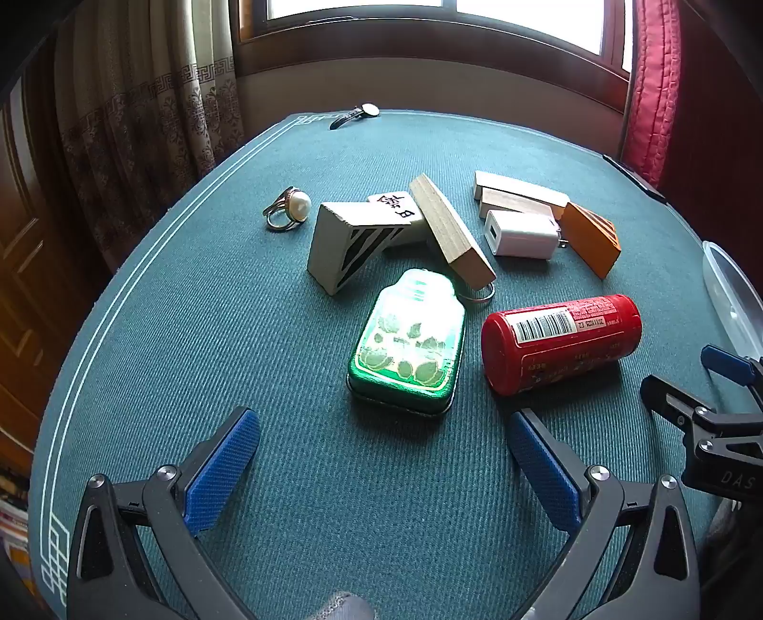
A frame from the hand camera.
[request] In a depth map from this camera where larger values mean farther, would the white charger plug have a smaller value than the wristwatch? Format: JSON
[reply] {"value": "yes"}
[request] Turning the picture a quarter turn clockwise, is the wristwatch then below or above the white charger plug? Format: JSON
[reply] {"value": "above"}
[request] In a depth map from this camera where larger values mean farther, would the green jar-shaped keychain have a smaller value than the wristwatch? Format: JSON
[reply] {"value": "yes"}
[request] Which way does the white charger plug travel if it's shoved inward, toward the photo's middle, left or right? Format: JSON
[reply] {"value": "left"}
